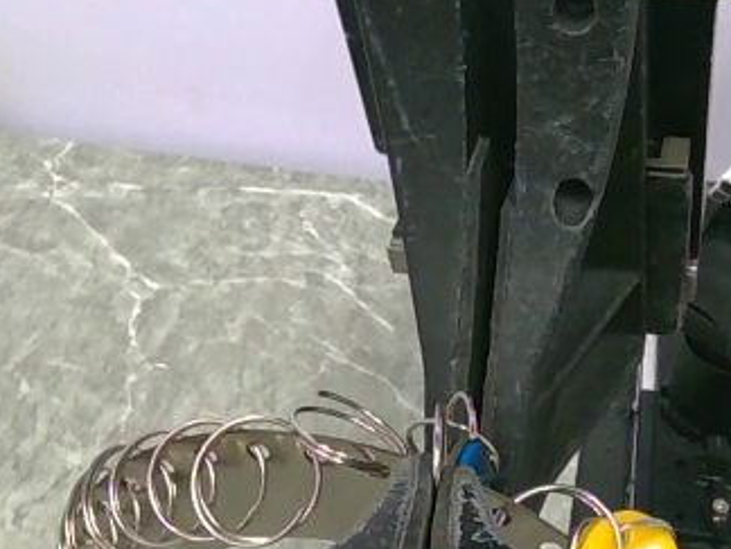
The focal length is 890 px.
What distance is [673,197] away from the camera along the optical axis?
181 millimetres

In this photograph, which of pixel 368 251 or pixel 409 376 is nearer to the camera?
pixel 409 376

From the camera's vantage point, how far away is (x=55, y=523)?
499mm

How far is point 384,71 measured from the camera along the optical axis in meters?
0.167

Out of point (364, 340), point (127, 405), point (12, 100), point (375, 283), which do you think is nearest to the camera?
point (127, 405)

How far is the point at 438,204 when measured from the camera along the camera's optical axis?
0.170 meters

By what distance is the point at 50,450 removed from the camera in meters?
0.543

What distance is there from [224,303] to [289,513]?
50.0 centimetres

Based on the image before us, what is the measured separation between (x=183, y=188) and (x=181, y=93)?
110mm

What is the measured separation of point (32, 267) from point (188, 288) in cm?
12.2

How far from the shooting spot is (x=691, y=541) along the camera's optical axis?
454 mm

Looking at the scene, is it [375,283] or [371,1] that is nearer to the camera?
[371,1]

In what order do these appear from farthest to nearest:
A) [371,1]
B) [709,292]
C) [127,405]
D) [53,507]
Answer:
[127,405] → [53,507] → [709,292] → [371,1]

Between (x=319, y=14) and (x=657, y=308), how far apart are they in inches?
24.07

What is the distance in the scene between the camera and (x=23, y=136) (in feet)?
2.808

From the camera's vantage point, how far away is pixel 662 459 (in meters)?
0.492

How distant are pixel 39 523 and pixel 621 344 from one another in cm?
40.5

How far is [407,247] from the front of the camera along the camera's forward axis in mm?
174

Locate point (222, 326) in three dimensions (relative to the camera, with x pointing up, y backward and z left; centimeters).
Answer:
(-3.7, -62.9, 9.8)

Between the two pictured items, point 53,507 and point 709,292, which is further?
point 53,507

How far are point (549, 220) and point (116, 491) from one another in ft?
0.323

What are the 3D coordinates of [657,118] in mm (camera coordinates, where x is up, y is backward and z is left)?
(33, -186, -62)

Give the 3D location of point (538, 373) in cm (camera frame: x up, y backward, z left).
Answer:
(-1.9, -16.5, -3.3)
